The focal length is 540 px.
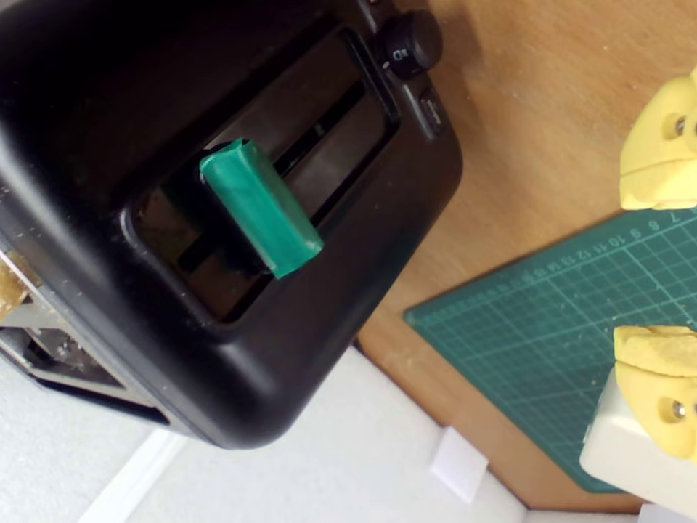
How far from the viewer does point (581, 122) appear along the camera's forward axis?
0.38m

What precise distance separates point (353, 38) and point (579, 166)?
195 millimetres

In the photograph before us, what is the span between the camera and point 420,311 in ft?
2.03

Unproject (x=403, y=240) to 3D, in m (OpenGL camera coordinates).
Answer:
(0.035, 0.014, -0.339)

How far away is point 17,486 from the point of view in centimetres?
51.3

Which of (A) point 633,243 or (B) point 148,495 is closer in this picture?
(A) point 633,243

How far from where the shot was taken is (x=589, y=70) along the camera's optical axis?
35.1 cm

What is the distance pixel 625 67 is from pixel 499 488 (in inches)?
24.45

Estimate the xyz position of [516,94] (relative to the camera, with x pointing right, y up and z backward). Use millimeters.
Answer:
(119, 118, -388)

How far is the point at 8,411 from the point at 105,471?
115mm

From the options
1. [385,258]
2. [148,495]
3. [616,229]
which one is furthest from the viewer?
[148,495]

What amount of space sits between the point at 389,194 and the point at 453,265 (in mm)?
229

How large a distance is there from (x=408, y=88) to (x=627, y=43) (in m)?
0.13

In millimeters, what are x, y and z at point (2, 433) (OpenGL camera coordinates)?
(-346, -172, -522)

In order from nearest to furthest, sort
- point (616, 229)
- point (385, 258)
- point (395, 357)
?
point (385, 258) < point (616, 229) < point (395, 357)

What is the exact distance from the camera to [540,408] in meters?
0.61

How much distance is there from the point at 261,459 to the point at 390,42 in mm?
495

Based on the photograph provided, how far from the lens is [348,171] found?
30.4cm

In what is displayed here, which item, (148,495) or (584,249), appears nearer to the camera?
(584,249)

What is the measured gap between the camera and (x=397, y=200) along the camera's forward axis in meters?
0.34

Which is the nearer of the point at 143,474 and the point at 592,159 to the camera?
the point at 592,159

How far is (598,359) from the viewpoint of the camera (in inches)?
20.19

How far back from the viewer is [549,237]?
1.492 feet
